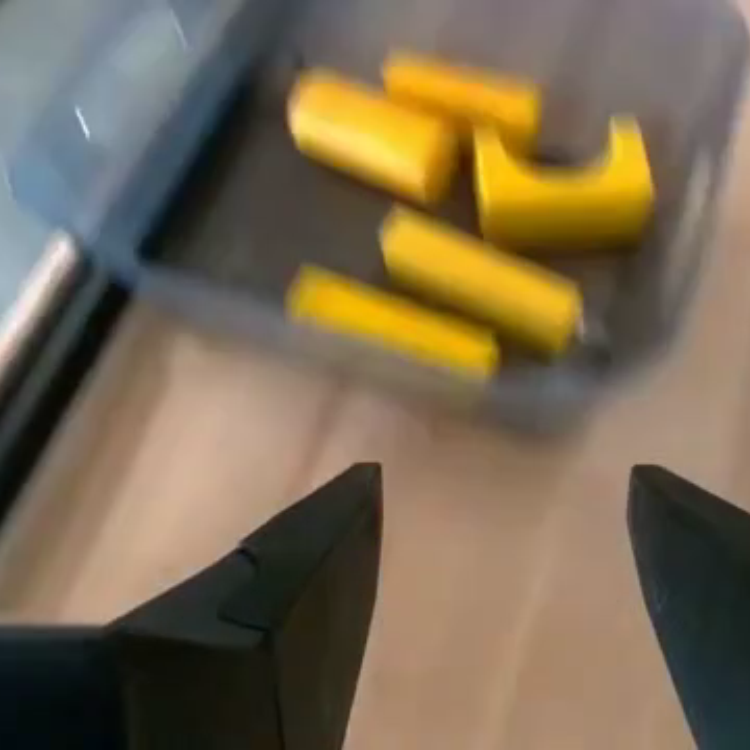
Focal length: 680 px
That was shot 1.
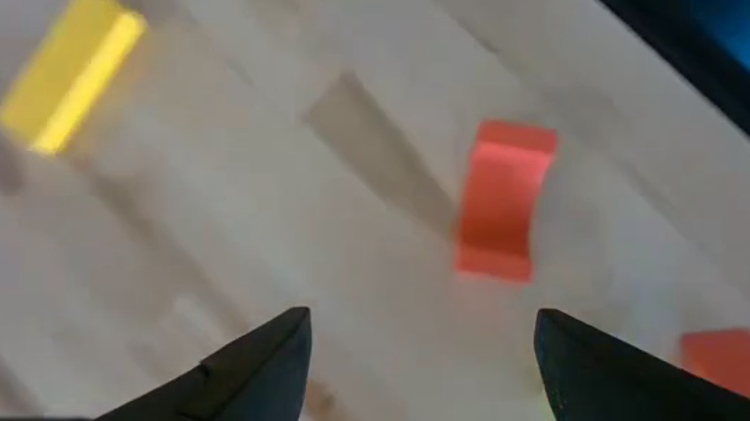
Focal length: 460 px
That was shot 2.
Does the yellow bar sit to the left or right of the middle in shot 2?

left

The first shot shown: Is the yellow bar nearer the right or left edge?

right

